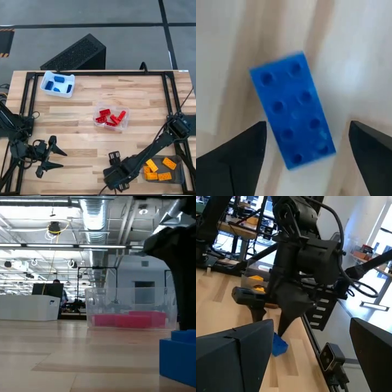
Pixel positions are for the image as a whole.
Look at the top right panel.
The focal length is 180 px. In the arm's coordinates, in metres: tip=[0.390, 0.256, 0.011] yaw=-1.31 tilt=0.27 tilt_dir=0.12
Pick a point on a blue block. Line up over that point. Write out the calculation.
Blue block: at (292, 109)
Spot straight below the gripper: (309, 128)
Gap right in the picture ≈ -0.011 m
Gap up in the picture ≈ 0.014 m
Picture right, in the arm's axes = (cos(yaw), sin(yaw)) = (cos(-1.31), sin(-1.31)) = (0.258, -0.966)
Picture up, in the arm's axes = (-sin(yaw), cos(yaw)) = (0.966, 0.258)
Move = gap right × picture right + gap up × picture up = -0.011 × (0.258, -0.966) + 0.014 × (0.966, 0.258) = (0.011, 0.014) m
Target = tip + move = (0.390, 0.256) + (0.011, 0.014) = (0.401, 0.270) m
Length of the move = √(0.011² + 0.014²) = 0.018 m
Lined up before the move (within 0.02 m)? 0.018 < 0.02, so yes
